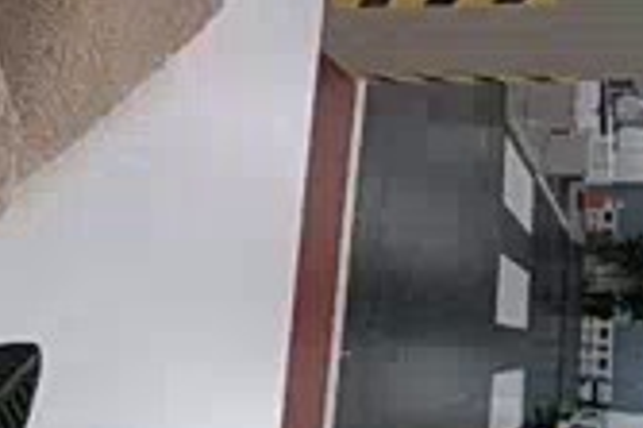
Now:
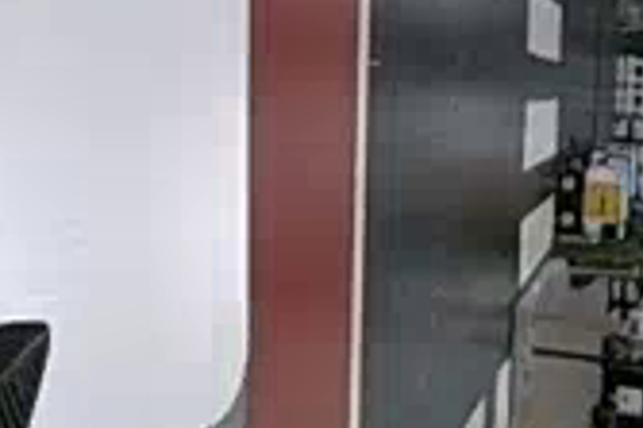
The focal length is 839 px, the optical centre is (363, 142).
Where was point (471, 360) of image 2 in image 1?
out of view
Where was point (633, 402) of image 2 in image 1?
out of view
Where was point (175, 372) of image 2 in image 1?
out of view
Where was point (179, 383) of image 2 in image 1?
out of view
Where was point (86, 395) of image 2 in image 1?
out of view
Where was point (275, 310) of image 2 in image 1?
out of view
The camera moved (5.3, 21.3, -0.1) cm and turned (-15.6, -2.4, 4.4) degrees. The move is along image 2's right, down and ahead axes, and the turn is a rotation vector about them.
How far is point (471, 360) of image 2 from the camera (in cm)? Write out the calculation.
Same point in image 1: out of view, so can't triangulate
Depth by eye ≈ 510.1 cm
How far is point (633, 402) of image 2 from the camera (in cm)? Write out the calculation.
Same point in image 1: out of view, so can't triangulate
Depth by eye ≈ 1275.0 cm
